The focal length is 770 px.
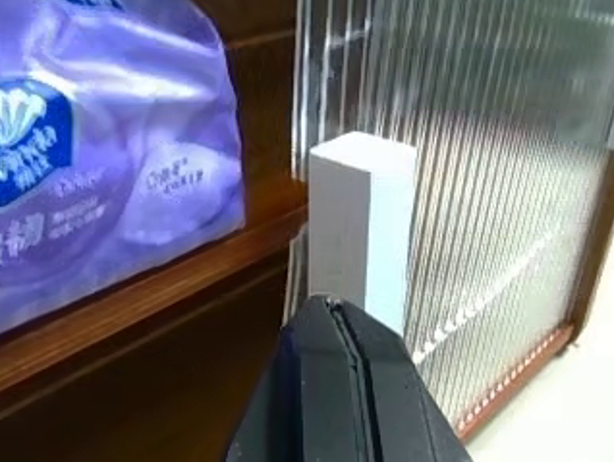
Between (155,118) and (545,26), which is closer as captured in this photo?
(155,118)

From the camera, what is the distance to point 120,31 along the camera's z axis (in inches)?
5.78

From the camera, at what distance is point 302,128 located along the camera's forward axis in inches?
7.72

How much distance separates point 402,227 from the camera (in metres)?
0.180

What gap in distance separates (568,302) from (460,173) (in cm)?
19.0

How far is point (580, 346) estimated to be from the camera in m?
0.490

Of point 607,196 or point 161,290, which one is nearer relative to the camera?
point 161,290

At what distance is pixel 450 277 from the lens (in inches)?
11.28

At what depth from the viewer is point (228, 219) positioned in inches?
7.09

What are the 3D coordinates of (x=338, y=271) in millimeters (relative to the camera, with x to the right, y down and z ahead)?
(7, 10, 180)

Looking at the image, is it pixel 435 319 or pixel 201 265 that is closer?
pixel 201 265

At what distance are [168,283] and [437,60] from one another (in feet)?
0.364

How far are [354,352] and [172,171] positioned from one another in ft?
0.273

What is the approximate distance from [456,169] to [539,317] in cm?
16.4

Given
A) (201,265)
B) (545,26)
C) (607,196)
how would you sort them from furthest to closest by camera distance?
(607,196), (545,26), (201,265)

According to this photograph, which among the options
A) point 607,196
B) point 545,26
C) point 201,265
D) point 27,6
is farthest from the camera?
point 607,196

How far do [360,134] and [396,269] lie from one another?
0.043 metres

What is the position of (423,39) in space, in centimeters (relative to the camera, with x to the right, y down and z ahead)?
(3.3, -5.5, 22.3)

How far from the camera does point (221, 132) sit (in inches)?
6.68

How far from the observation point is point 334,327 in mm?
99

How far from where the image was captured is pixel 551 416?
16.90 inches

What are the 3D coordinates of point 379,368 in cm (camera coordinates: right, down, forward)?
(0.8, 1.6, 8.7)

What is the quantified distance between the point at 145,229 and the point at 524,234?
0.696 feet
